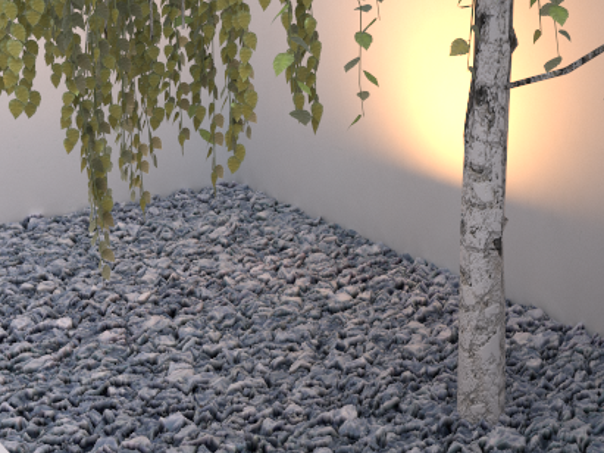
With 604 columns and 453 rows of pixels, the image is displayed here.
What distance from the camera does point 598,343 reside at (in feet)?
10.5

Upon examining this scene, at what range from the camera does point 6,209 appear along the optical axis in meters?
4.66

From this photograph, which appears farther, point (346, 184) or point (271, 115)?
point (271, 115)

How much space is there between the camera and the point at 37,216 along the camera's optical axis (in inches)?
185

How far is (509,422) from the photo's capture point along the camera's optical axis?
9.16ft

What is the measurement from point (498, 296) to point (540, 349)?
1.87 feet

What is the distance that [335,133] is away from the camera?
4303 mm

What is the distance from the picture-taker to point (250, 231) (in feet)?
14.5

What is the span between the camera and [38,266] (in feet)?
13.5

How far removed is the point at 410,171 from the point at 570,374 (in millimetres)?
1099

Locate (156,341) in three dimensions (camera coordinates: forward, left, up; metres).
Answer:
(3.42, 0.37, -0.31)

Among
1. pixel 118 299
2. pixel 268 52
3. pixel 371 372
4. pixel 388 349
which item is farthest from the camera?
pixel 268 52

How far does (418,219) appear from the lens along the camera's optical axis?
3.94m

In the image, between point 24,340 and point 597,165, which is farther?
point 24,340

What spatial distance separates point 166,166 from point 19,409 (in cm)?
198

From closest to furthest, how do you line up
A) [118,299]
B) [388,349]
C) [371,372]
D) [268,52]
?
[371,372], [388,349], [118,299], [268,52]

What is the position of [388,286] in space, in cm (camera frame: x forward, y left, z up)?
(374, -27, -18)

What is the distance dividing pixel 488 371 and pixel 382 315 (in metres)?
0.78

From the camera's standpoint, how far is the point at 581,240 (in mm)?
3245

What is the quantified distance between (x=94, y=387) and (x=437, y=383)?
0.85 metres

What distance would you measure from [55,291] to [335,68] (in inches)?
45.6

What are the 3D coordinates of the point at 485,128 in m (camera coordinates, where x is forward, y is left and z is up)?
(2.62, -0.39, 0.21)

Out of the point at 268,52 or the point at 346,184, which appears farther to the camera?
the point at 268,52
